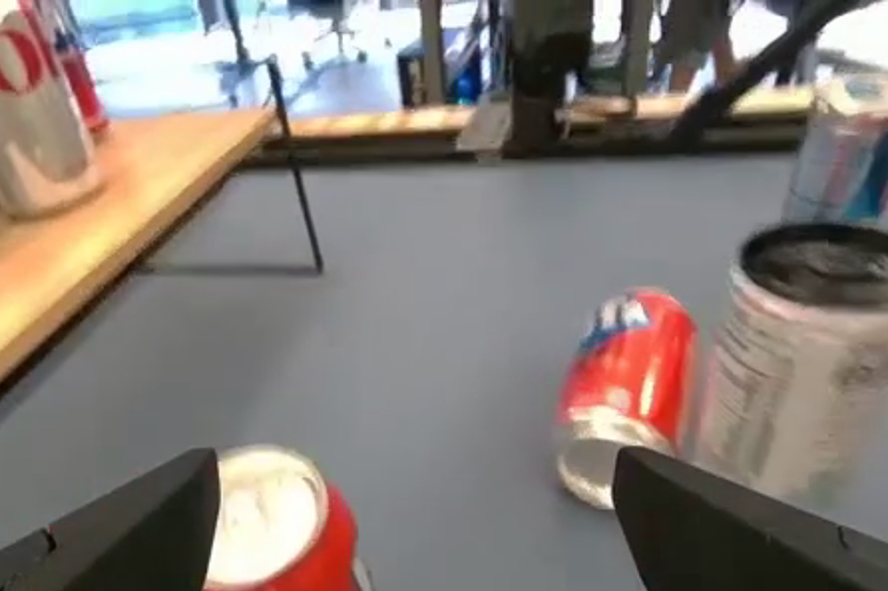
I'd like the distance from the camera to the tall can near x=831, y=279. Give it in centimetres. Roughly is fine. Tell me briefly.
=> 20 centimetres.
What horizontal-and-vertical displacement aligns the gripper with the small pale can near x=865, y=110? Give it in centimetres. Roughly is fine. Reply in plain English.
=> 27 centimetres to the right and 7 centimetres up in the gripper frame.
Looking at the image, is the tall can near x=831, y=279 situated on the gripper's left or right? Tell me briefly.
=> Looks like right.
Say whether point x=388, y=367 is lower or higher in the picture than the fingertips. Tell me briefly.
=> In the picture, point x=388, y=367 appears higher than the fingertips.
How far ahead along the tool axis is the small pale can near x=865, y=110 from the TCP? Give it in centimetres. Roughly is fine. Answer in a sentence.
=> I'd say 29 centimetres.
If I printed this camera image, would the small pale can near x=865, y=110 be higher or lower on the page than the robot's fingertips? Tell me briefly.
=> In the camera image, the small pale can near x=865, y=110 appears higher than the robot's fingertips.
